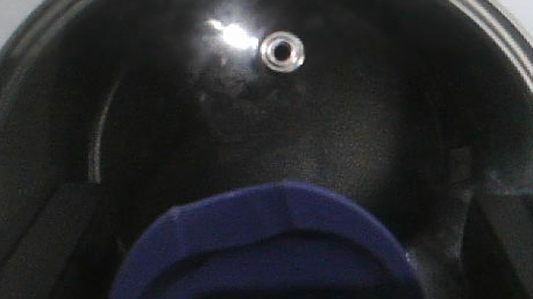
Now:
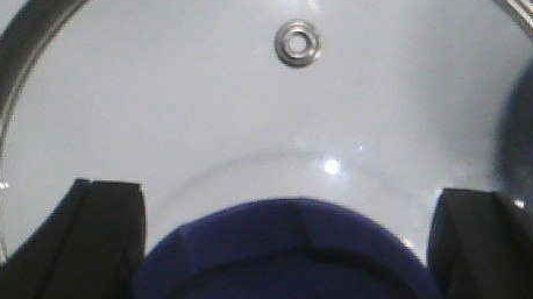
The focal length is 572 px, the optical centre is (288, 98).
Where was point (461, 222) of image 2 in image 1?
on the gripper
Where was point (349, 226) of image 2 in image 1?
on the gripper
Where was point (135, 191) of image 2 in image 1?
on the gripper
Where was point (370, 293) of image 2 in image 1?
on the gripper
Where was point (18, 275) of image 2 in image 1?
on the gripper
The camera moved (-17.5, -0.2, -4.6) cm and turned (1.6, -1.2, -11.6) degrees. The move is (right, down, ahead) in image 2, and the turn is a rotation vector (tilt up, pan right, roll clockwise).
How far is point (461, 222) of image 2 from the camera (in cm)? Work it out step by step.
In image 1: it moves with the camera, so can't triangulate
Depth ≈ 10.3 cm
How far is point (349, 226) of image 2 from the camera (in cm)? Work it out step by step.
In image 1: it moves with the camera, so can't triangulate
Depth ≈ 9.8 cm
